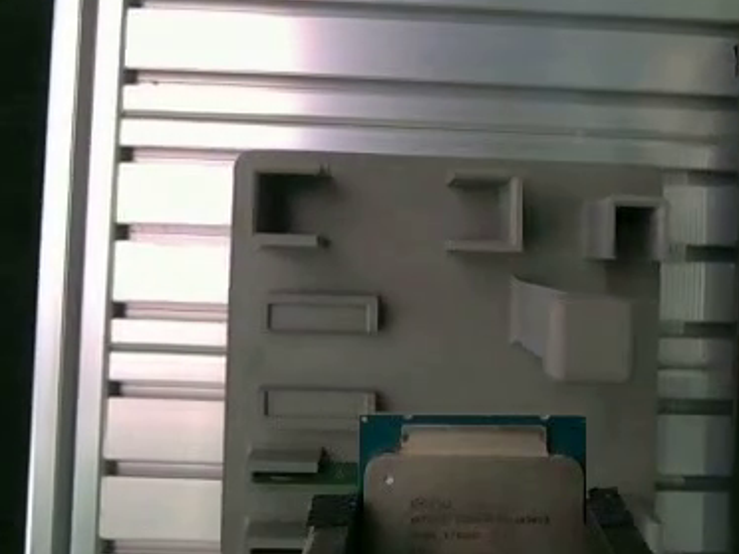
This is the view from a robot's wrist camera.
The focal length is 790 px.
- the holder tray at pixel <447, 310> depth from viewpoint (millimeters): 400
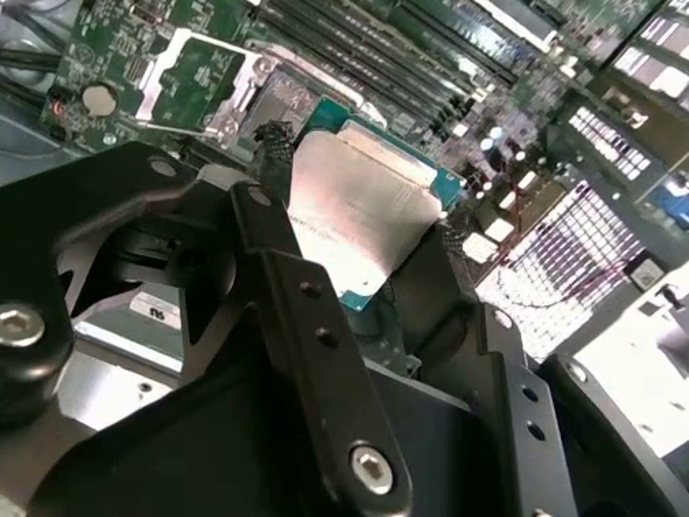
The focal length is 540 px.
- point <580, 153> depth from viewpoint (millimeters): 332
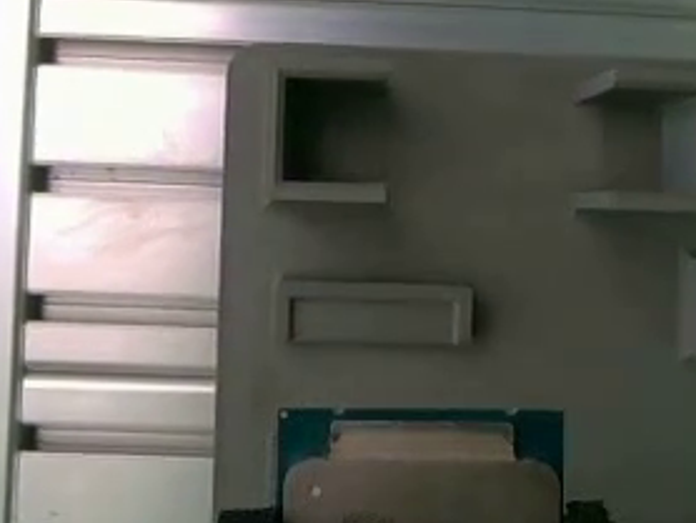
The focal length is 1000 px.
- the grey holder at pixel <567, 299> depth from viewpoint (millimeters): 308
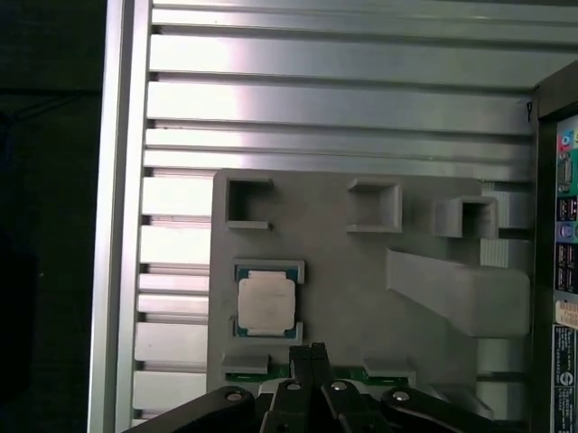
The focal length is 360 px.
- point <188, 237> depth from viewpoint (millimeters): 295
